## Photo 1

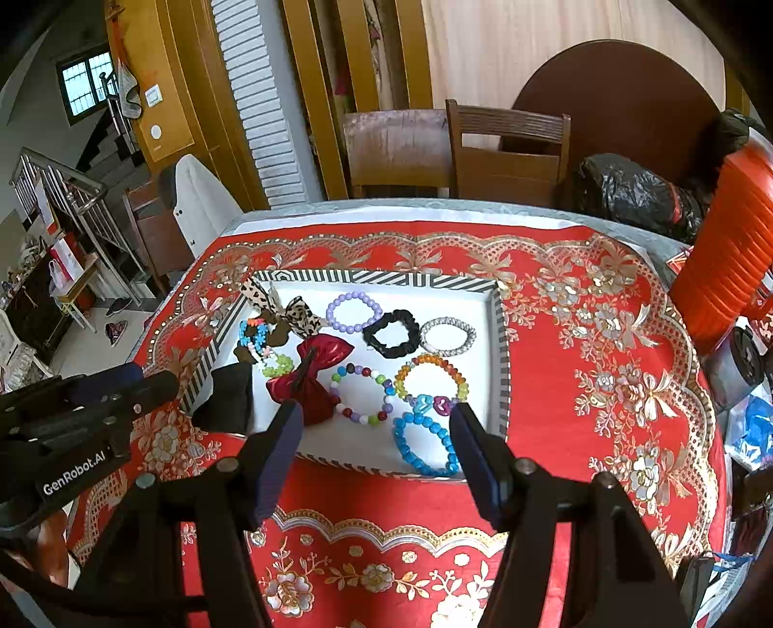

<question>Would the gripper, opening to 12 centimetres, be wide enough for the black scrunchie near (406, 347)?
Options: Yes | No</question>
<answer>Yes</answer>
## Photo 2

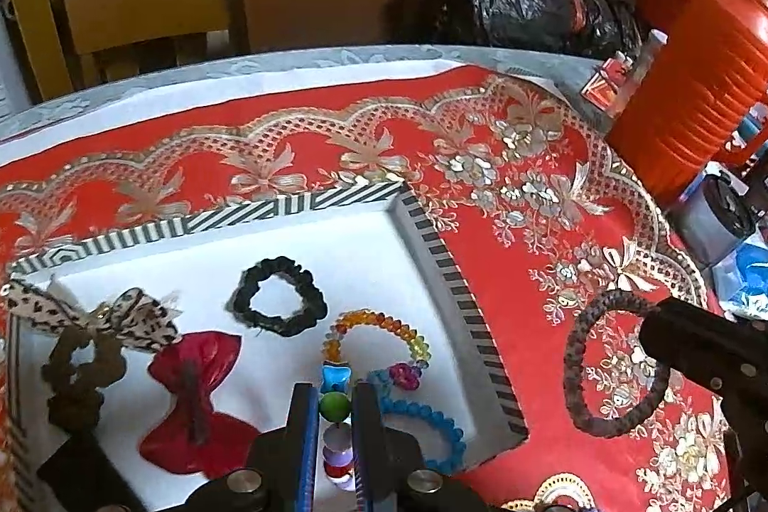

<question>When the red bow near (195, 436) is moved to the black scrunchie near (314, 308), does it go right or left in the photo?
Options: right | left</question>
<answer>right</answer>
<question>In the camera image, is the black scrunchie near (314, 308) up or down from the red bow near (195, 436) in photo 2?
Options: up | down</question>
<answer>up</answer>
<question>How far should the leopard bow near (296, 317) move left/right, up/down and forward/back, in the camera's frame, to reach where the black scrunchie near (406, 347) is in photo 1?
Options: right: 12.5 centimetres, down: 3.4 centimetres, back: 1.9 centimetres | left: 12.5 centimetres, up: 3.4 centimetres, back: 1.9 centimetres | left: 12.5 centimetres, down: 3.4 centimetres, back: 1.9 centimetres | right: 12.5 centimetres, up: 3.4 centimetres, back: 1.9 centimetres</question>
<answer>right: 12.5 centimetres, down: 3.4 centimetres, back: 1.9 centimetres</answer>
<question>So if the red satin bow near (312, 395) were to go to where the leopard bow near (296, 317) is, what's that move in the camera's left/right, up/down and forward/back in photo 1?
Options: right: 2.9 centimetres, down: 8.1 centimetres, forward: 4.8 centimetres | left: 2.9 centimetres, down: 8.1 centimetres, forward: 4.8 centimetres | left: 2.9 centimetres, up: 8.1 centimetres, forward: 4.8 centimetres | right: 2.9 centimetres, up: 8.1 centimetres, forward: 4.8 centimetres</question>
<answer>left: 2.9 centimetres, up: 8.1 centimetres, forward: 4.8 centimetres</answer>
